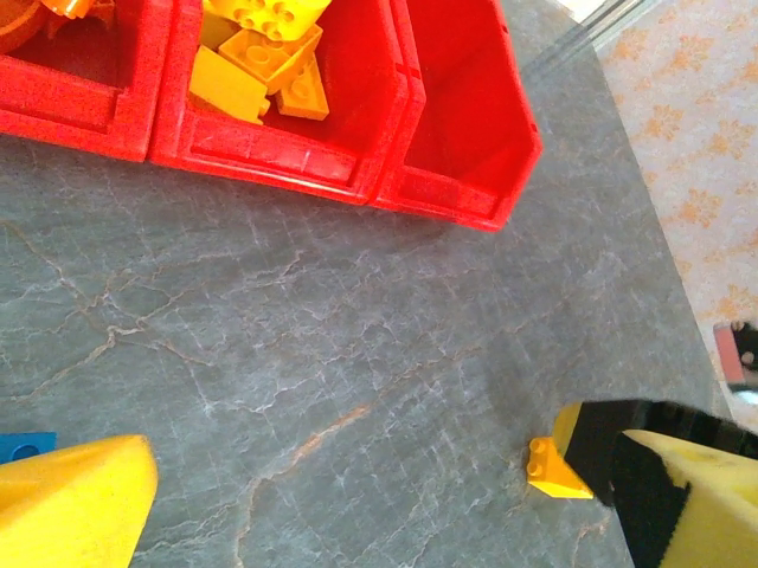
The small orange lego at <548, 472> sits 26.5 centimeters from the gripper's fingertips.
